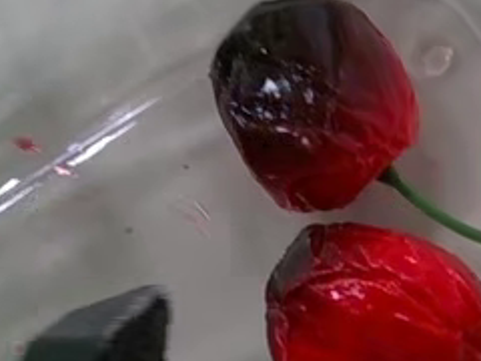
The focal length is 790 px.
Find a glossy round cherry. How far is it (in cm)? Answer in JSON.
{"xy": [315, 95], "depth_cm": 11.0}
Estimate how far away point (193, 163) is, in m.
0.125
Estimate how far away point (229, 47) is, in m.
0.115
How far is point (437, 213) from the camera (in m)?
0.123
